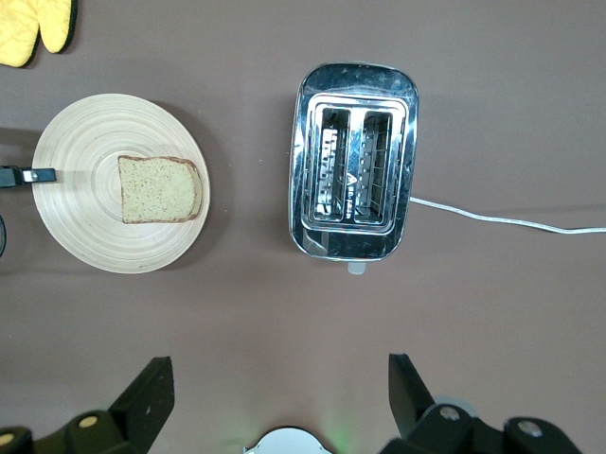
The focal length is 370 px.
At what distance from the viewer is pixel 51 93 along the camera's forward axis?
625mm

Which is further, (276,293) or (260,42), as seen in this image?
(276,293)

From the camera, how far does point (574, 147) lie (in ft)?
2.06

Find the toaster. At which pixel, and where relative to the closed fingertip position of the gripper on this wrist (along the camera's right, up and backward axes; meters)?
(355, 161), offset (0.074, 0.144, -0.297)

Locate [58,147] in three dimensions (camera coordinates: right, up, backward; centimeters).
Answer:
(-41.9, 13.9, -61.7)

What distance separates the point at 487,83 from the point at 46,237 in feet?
2.72

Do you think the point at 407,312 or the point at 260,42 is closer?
the point at 260,42

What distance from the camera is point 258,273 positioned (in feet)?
2.22

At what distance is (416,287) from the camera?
26.64 inches

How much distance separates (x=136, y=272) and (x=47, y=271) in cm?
18.9

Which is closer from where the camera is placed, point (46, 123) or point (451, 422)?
point (451, 422)

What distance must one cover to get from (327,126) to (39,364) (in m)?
0.72

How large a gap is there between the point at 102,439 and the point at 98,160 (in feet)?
2.11

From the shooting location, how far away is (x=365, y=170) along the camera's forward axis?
0.54 metres

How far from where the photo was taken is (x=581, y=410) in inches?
28.30

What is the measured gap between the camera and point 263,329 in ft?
2.28

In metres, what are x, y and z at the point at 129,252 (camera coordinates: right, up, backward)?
(-0.312, -0.042, -0.648)

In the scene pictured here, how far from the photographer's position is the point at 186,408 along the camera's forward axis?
0.73 meters
